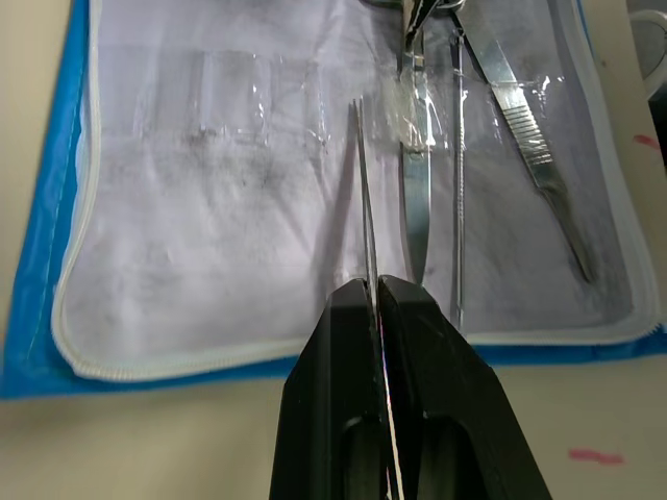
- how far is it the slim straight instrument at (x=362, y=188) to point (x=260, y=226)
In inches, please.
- 1.4in.
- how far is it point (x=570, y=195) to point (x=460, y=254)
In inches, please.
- 1.8in.
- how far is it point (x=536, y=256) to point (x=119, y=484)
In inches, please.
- 5.4in.
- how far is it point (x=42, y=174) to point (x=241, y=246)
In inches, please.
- 2.6in.
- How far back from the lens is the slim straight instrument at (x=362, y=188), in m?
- 0.131m.
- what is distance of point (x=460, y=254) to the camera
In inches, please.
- 5.2in.
